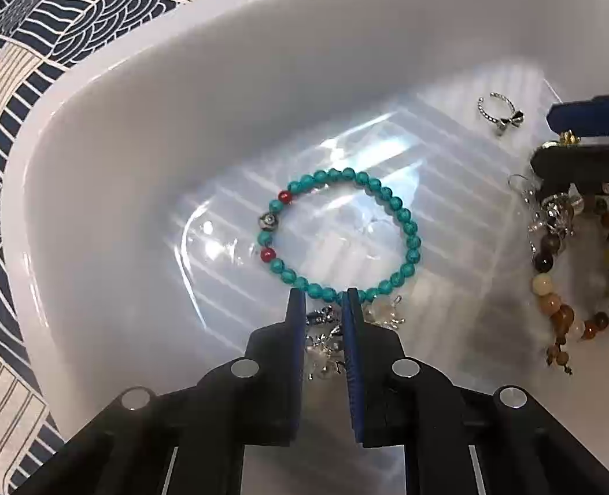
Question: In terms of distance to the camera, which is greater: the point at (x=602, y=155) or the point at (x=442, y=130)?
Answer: point at (x=442, y=130)

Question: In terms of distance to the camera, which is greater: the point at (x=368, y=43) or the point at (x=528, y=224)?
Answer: point at (x=528, y=224)

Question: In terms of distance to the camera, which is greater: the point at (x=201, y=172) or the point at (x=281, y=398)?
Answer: point at (x=201, y=172)

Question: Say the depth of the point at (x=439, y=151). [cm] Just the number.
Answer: 14.9

